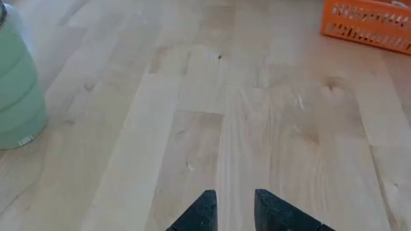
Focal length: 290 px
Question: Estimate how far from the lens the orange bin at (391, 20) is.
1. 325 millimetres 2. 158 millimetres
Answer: 1

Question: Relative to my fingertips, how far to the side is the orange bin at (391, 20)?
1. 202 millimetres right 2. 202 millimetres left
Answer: 1

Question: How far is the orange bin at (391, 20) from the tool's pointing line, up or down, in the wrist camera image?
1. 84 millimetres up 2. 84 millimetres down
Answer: 1

